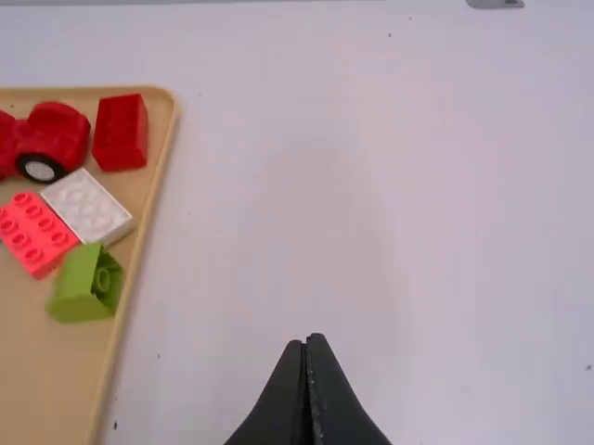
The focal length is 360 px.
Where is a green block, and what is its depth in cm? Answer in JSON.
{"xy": [89, 284], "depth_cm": 18.4}
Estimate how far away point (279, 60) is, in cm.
35.8
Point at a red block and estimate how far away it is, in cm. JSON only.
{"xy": [122, 133], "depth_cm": 24.7}
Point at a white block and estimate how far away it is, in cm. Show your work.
Position in the image: (89, 206)
Edge pixels: (68, 226), (108, 191)
Apparent size = √((108 - 68)² + (226 - 191)²) = 53 px
Real size ≈ 3.2 cm
Distance = focal length × real size / apparent size = 360 × 3.2 / 53 = 21.7 cm
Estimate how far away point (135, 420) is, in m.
0.176
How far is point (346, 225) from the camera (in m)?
0.244
